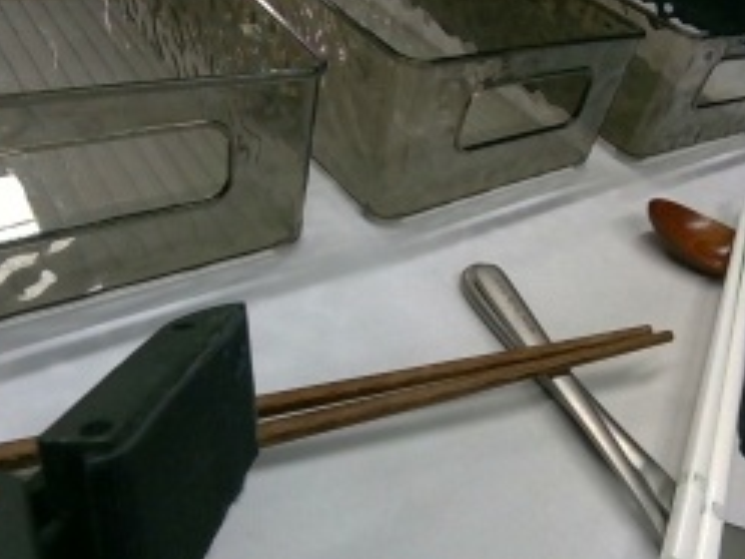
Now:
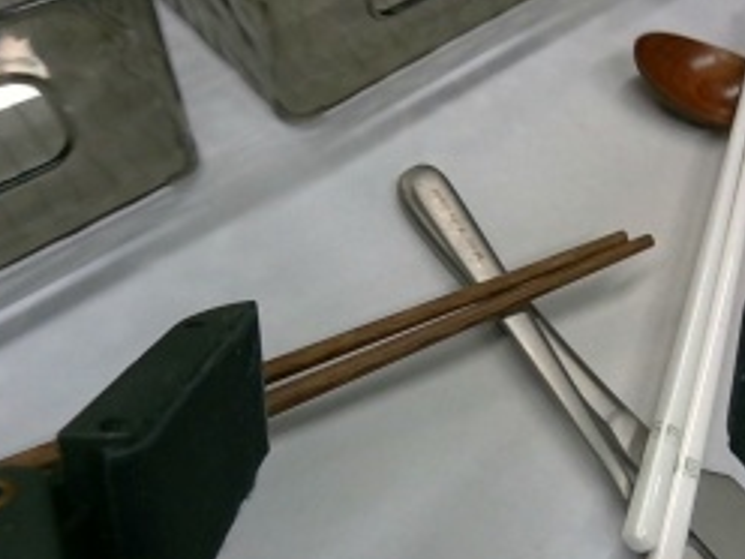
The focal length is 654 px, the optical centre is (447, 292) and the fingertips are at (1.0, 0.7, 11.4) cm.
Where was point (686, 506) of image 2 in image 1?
[715, 541]
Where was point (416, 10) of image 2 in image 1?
[486, 153]
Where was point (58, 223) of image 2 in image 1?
[190, 257]
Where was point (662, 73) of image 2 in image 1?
[668, 229]
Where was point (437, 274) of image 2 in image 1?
[492, 344]
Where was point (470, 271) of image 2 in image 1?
[522, 340]
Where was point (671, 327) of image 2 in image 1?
[688, 409]
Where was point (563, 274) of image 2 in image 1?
[601, 350]
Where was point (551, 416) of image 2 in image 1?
[592, 463]
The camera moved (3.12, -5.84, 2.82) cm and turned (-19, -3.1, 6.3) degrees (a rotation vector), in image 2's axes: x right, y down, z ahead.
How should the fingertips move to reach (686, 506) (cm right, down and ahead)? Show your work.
In image 1: (715, 541)
Lens distortion: small
Corrected for the turn = (715, 541) rotated by (19, 3.1, -6.3) degrees = (753, 285)
Disparity in y = 285 - 506 = -221 px
Pixels from centre = 285 - 292 = -7 px
Depth = (focal length × move down - pixels from centre × move ahead) / disparity = (654 × (-5.84) - (-7) × 2.82) / (-221) = (-3819.36 - (-19.74)) / (-221) = -3799.62 / (-221) = 17.2 cm
Right of the camera = (x - centre x) × depth / focal length = (686 - 447) × 17.2 / 654 = 6.3 cm
Down from the camera = (y - centre y) × depth / focal length = (506 - 292) × 17.2 / 654 = 5.6 cm
Offset = (right, down, depth) - fingertips = (6.3, 5.6, 17.2) - (1.0, 0.7, 11.4) = (5.3, 4.9, 5.8) cm
Would closing now pinch that exact spot? no
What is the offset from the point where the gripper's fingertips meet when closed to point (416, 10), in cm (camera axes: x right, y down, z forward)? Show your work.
In image 1: (486, 153)
Lens distortion: small
Corrected for the turn = (486, 153) rotated by (19, 3.1, -6.3) degrees = (499, -108)
Disparity in y = -108 - 10 = -118 px
Pixels from centre = -108 - 292 = -400 px
Depth = (focal length × move down - pixels from centre × move ahead) / disparity = (654 × (-5.84) - (-400) × 2.82) / (-118) = (-3819.36 - (-1128)) / (-118) = -2691.36 / (-118) = 22.8 cm
Right of the camera = (x - centre x) × depth / focal length = (416 - 447) × 22.8 / 654 = -1.1 cm
Down from the camera = (y - centre y) × depth / focal length = (10 - 292) × 22.8 / 654 = -9.8 cm
Offset = (right, down, depth) - fingertips = (-1.1, -9.8, 22.8) - (1.0, 0.7, 11.4) = (-2.1, -10.5, 11.4) cm
Would closing now pinch that exact spot? no
